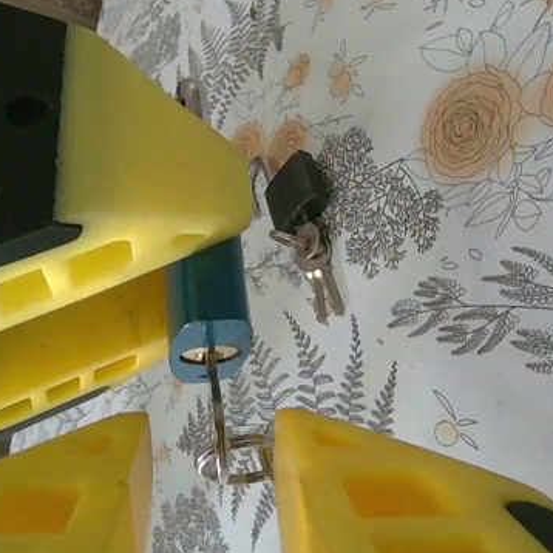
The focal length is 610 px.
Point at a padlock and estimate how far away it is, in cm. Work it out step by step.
Pixel: (206, 281)
Endpoints: (167, 311), (247, 308)
Size in pixels = √((247 - 167)² + (311 - 308)²) = 80 px
True size ≈ 1.4 cm
Depth = focal length · true size / size in pixels = 610 · 1.4 / 80 = 10.7 cm
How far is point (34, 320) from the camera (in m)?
0.127
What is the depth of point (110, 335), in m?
0.127
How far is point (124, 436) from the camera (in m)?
0.081
